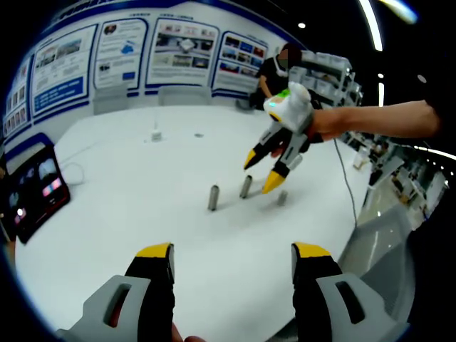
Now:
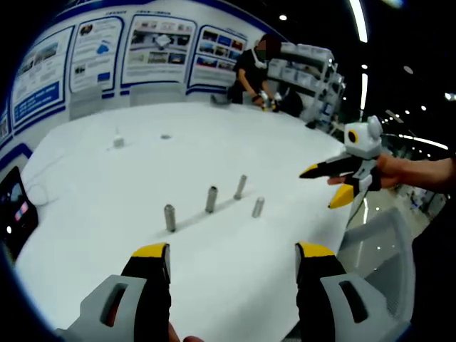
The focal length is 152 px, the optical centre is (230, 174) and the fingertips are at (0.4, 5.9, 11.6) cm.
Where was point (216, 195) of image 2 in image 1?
[250, 183]
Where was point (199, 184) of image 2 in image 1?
[232, 176]
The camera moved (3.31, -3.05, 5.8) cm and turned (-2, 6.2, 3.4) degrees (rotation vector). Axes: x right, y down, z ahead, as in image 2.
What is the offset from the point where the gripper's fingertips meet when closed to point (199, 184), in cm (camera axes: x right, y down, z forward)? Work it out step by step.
In image 1: (232, 176)
Lens distortion: too large to triangulate
Estimated depth ~ 33.0 cm
Right of the camera ~ -6.9 cm
Down from the camera ~ 2.3 cm
From the fingertips = (right, down, depth) - fingertips = (-6.9, 2.3, 33.0) - (0.4, 5.9, 11.6) = (-7.3, -3.6, 21.4) cm
Between the fingers? no
